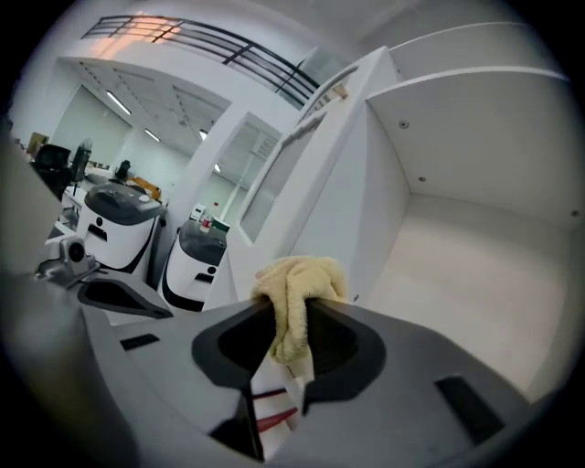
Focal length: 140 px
Prompt: Determine whether the spot at pixel column 362, row 162 is located at a distance greater than 70 millimeters from the camera.
A) No
B) Yes
Response: B

Prompt: What is the depth value of the spot at pixel column 345, row 160?
A) 16 millimeters
B) 33 millimeters
C) 138 millimeters
D) 67 millimeters
Response: C

Prompt: Give me the range from the camera to the spot at pixel column 358, row 218.
A) 172 millimeters
B) 60 millimeters
C) 102 millimeters
D) 36 millimeters
Response: A

